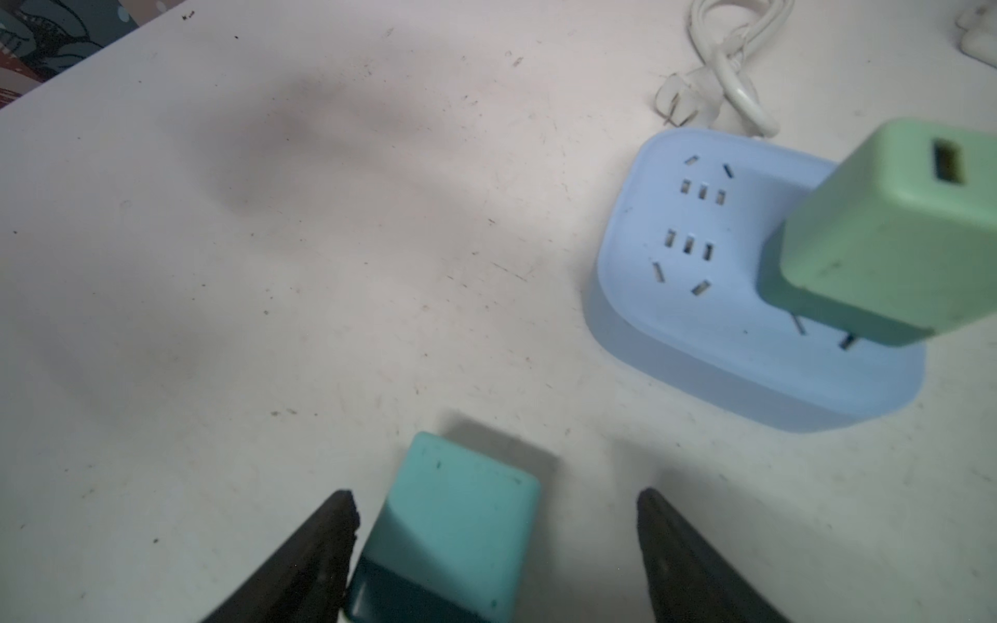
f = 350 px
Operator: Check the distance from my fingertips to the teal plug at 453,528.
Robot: That's about 0.014 meters.
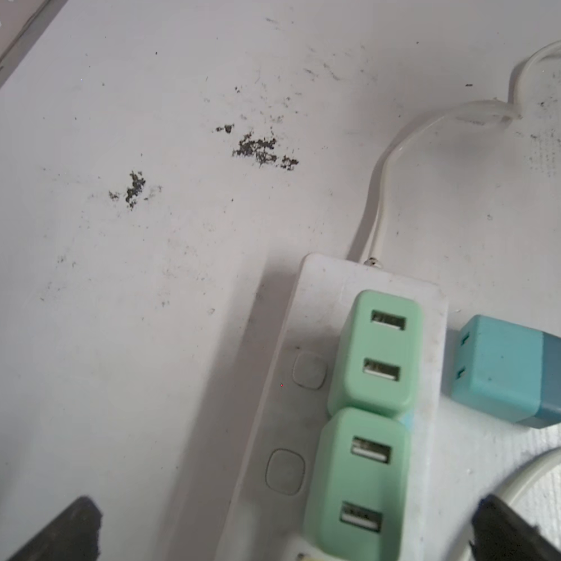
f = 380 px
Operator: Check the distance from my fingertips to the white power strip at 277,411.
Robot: That's about 0.074 meters.
